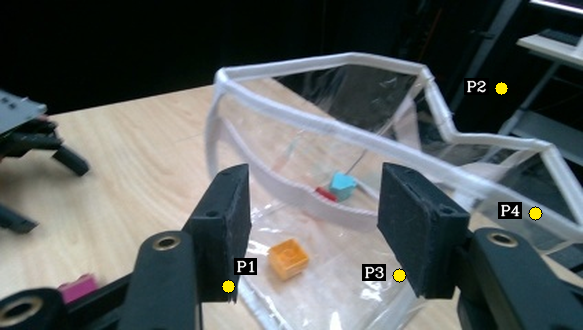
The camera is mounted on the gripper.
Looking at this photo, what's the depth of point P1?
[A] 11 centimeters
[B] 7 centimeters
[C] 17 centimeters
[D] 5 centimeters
B
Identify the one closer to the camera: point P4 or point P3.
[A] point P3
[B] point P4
B
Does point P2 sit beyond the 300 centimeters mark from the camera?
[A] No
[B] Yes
A
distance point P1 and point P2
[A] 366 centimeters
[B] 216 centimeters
B
